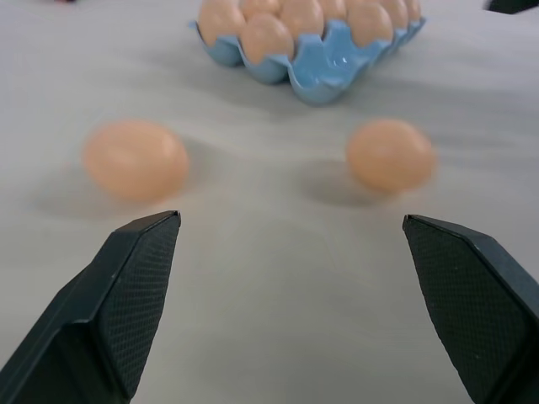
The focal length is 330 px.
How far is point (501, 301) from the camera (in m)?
0.062
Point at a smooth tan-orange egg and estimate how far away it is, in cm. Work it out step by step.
Position in the image: (136, 159)
Edges: (82, 161), (188, 161)
Size in pixels = 188 - 82 = 106 px
Actual size ~ 4.6 cm
Distance from the camera = focal length * actual size / size in pixels = 330 * 4.6 / 106 = 14.3 cm
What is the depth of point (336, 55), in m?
0.268
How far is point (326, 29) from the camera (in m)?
0.274
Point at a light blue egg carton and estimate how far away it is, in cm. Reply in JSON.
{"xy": [326, 65], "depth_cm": 24.9}
